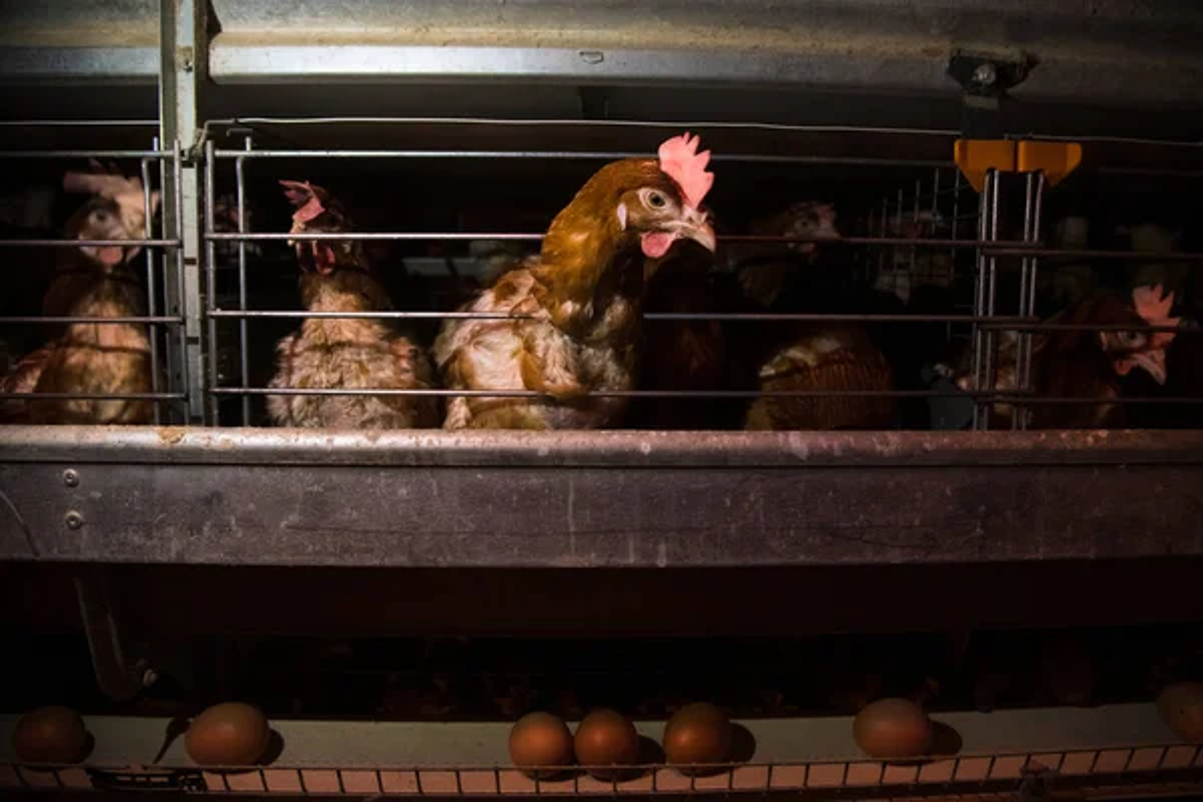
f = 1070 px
the brown egg near (x=227, y=736) aperture needed: 4.0 cm
longest side of the brown egg near (x=227, y=736): 5.6 cm
